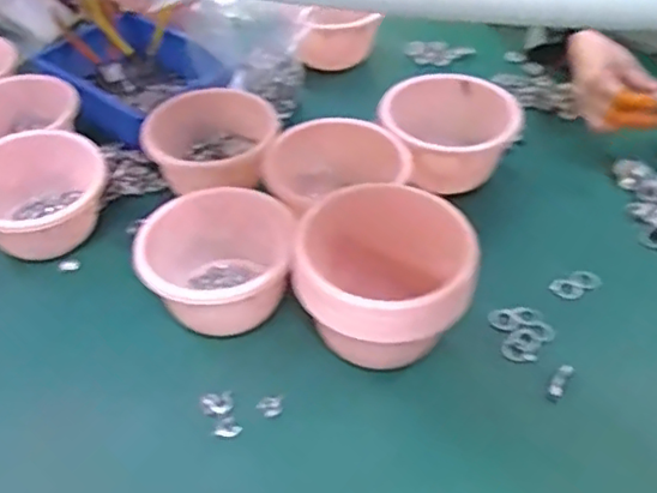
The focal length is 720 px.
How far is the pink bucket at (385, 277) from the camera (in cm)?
65.7
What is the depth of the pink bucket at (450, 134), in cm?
83.1
